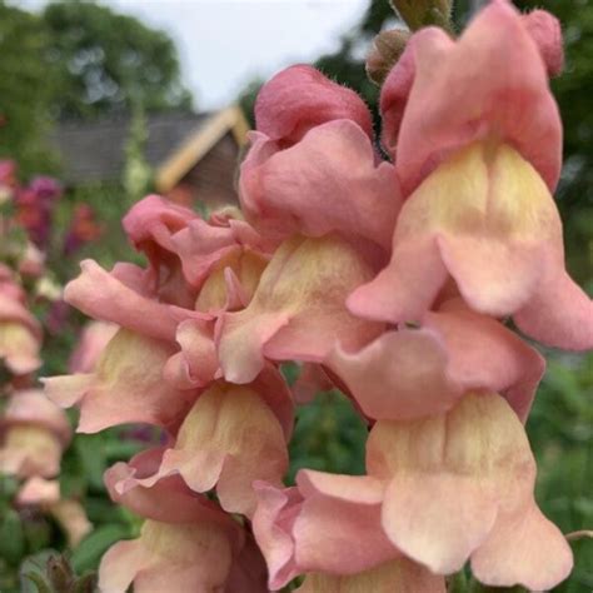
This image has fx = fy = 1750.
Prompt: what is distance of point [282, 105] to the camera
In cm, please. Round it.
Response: 31 centimeters

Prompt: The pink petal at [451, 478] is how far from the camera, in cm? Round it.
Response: 28 centimeters

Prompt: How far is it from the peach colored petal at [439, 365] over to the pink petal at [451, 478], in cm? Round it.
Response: 2 centimeters

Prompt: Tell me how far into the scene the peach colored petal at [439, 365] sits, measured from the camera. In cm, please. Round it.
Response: 27 centimeters

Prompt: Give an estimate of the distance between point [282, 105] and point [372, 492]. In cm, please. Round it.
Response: 7 centimeters

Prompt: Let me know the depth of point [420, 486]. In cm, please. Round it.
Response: 27 centimeters

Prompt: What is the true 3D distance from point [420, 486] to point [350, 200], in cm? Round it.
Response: 5 centimeters

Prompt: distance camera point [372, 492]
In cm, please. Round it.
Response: 28 centimeters

